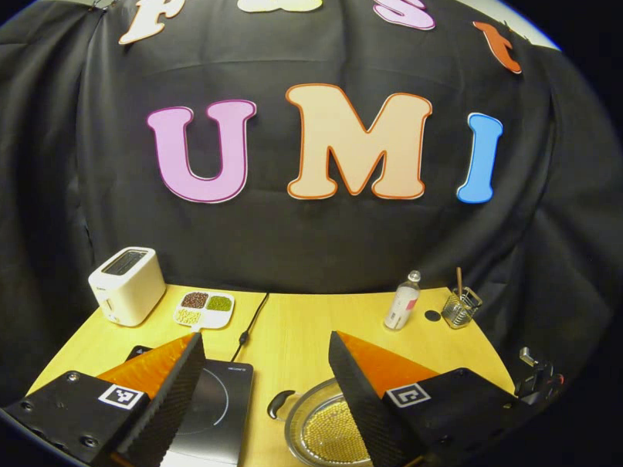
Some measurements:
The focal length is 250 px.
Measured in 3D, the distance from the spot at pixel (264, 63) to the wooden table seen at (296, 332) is 72 centimetres.
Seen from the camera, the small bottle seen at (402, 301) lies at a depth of 53 centimetres.
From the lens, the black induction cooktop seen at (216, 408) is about 29 centimetres away.
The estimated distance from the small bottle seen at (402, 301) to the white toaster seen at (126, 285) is 64 centimetres.
